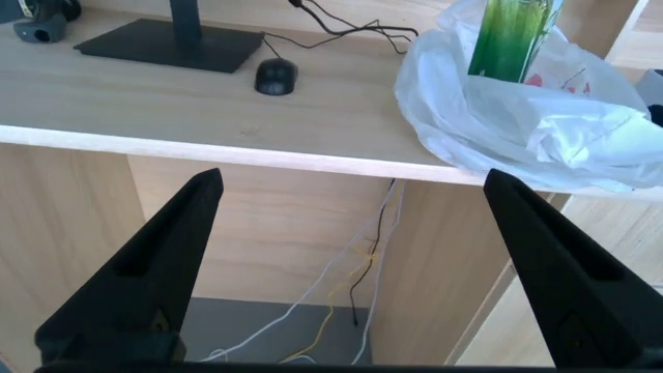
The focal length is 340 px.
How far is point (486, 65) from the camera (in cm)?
33.7
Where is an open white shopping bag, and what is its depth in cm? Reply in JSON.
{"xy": [518, 114], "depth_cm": 25.0}
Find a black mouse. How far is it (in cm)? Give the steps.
Pixel: (276, 76)
Opposite edges: (256, 76), (296, 76)
Size in the image = 296 - 256 = 40 px
Real size: about 4.8 cm
Depth = focal length * real size / size in the image = 340 * 4.8 / 40 = 40.8 cm
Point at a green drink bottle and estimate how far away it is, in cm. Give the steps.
Pixel: (514, 37)
Opposite edges: (480, 27), (540, 43)
Size in the image = sqrt((540 - 480)^2 + (43 - 27)^2) = 62 px
Real size: about 5.8 cm
Depth = focal length * real size / size in the image = 340 * 5.8 / 62 = 31.8 cm
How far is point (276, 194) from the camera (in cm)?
88.4
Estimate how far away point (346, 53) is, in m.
0.543
